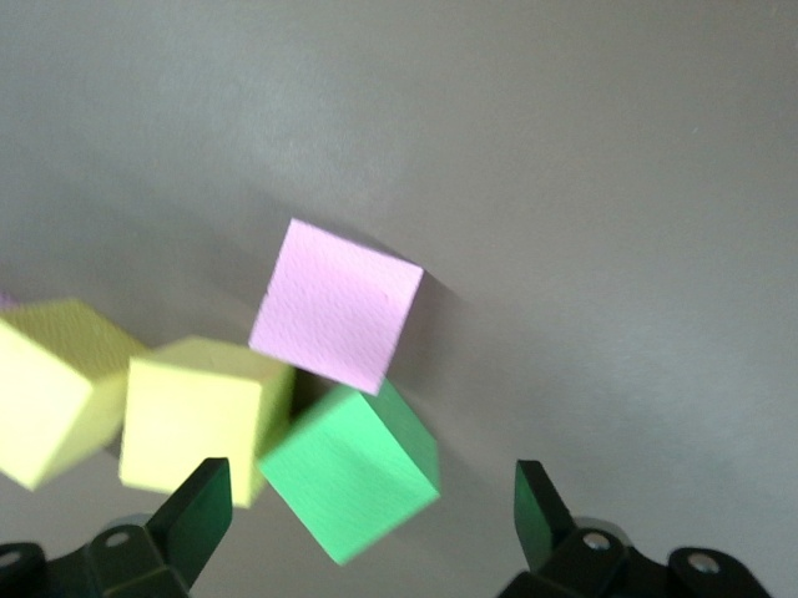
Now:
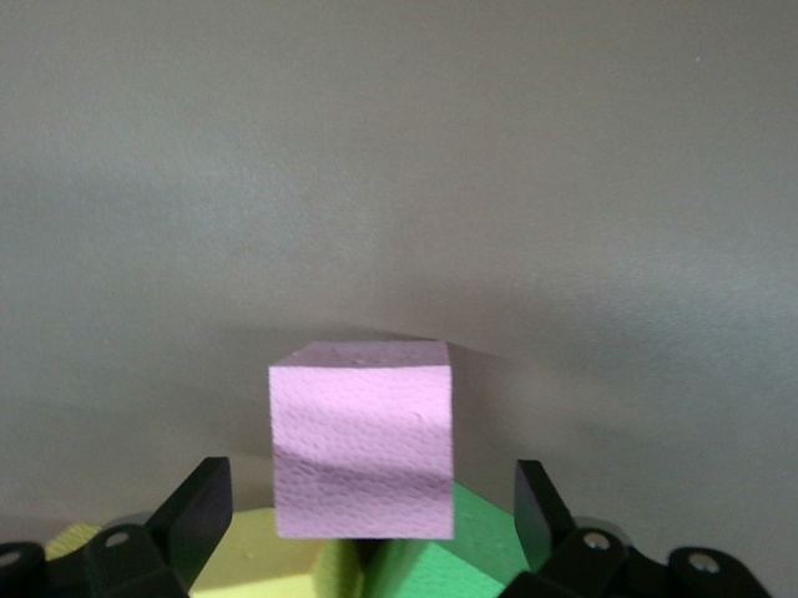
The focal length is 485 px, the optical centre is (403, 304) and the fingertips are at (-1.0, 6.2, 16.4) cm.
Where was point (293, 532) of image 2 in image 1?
[260, 347]
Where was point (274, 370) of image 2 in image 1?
[293, 226]
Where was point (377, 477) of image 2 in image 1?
[338, 330]
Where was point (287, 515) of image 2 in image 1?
[261, 332]
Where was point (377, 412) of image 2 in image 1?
[357, 283]
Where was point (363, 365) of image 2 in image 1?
[359, 247]
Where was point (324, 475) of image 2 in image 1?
[301, 314]
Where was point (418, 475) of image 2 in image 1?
[369, 340]
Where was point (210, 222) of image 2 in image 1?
[274, 102]
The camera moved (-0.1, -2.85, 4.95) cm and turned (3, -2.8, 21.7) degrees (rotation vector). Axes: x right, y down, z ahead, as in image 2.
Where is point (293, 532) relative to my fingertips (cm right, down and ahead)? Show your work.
Match in image 1: (260, 347)
Lens distortion: small
Without the rotation = (260, 347) rotated by (-3, 2.8, -21.7) degrees = (314, 417)
Parallax in y = 417 - 532 = -115 px
Pixels from centre = 417 - 304 = 113 px
Depth = (focal length × move down - pixels from centre × move ahead) / parallax = (485 × (-2.85) - 113 × 4.95) / (-115) = (-1382.25 - 559.35) / (-115) = -1941.6 / (-115) = 16.9 cm
Right of the camera = (x - centre x) × depth / focal length = (293 - 403) × 16.9 / 485 = -3.8 cm
Down from the camera = (y - centre y) × depth / focal length = (532 - 304) × 16.9 / 485 = 7.9 cm
From the fingertips = (right, down, depth) - fingertips = (-3.8, 7.9, 16.9) - (-1.0, 6.2, 16.4) = (-2.8, 1.7, 0.5) cm
Would closing now pinch that exact spot? maybe
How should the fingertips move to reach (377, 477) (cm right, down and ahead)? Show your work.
Match in image 1: (338, 330)
Lens distortion: small
Without the rotation = (338, 330) rotated by (-3, 2.8, -21.7) degrees = (380, 373)
Parallax in y = 373 - 477 = -104 px
Pixels from centre = 373 - 304 = 69 px
Depth = (focal length × move down - pixels from centre × move ahead) / parallax = (485 × (-2.85) - 69 × 4.95) / (-104) = (-1382.25 - 341.55) / (-104) = -1723.8 / (-104) = 16.6 cm
Right of the camera = (x - centre x) × depth / focal length = (377 - 403) × 16.6 / 485 = -0.9 cm
Down from the camera = (y - centre y) × depth / focal length = (477 - 304) × 16.6 / 485 = 5.9 cm
From the fingertips = (right, down, depth) - fingertips = (-0.9, 5.9, 16.6) - (-1.0, 6.2, 16.4) = (0.1, -0.3, 0.2) cm
Would closing now pinch that exact spot? yes
